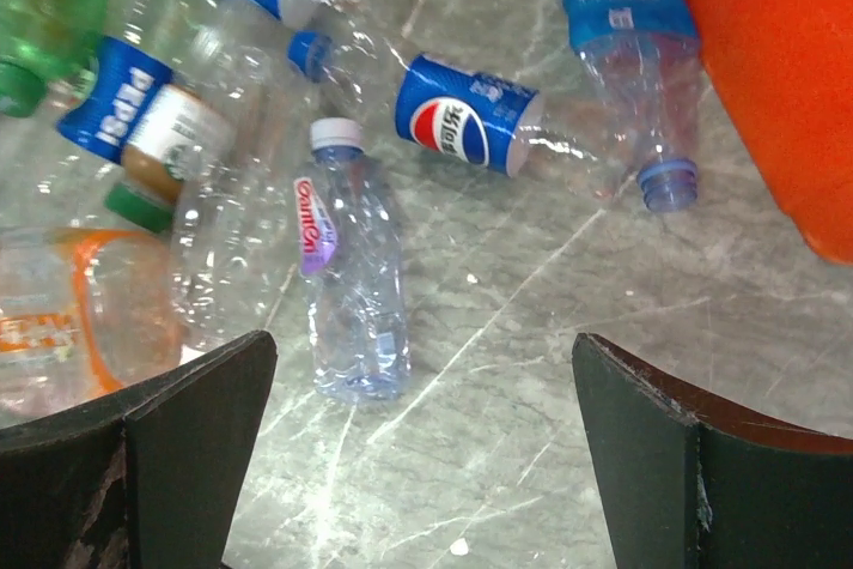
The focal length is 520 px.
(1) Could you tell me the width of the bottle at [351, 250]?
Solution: 6.5 cm
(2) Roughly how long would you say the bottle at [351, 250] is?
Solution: 17.7 cm
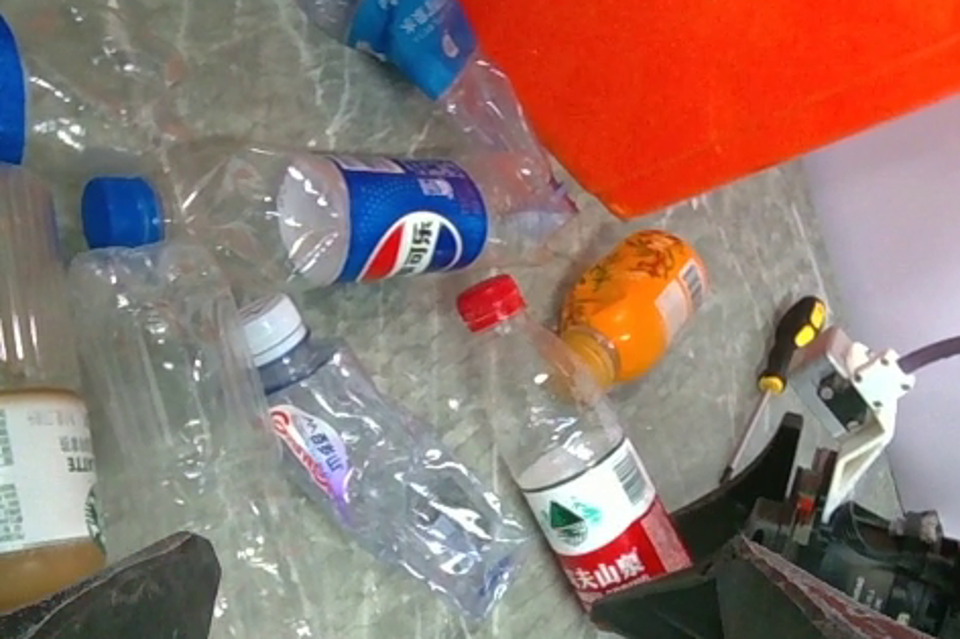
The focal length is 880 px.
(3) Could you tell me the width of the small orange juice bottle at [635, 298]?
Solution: 6.3 cm
